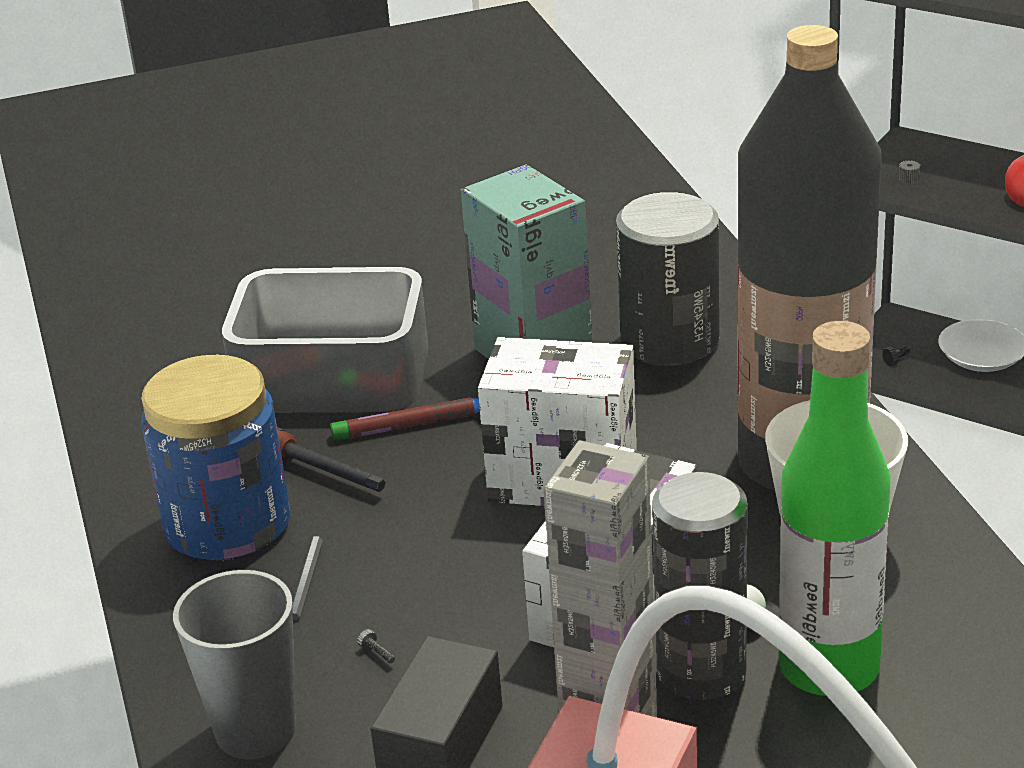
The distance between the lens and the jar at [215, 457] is 1.22 metres.
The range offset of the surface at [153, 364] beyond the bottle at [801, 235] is 0.30 metres.
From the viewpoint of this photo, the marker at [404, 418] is 1.38 metres away.
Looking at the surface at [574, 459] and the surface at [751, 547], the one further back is the surface at [751, 547].
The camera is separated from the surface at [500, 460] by 1.29 metres.
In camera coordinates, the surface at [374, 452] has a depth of 1.36 metres.
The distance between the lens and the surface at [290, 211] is 1.67 metres.
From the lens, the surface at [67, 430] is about 1.41 metres away.
